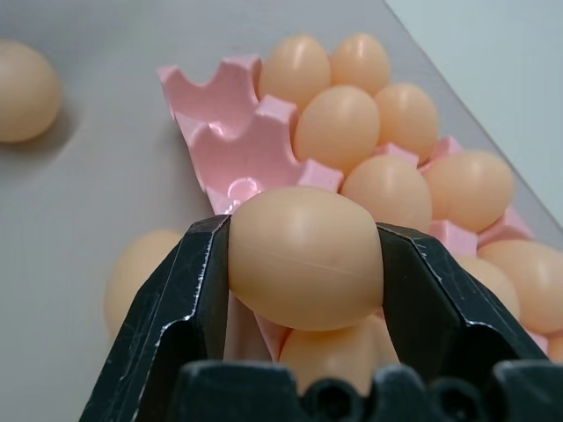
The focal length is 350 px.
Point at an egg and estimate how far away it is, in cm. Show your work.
Position in the image: (305, 261)
Endpoints: (229, 258), (381, 258)
Apparent size = 381 - 229 = 152 px
Real size ≈ 3.8 cm
Depth = focal length * real size / apparent size = 350 * 3.8 / 152 = 8.8 cm
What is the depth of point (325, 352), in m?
0.091
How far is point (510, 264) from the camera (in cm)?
13.7
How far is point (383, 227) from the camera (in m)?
0.092
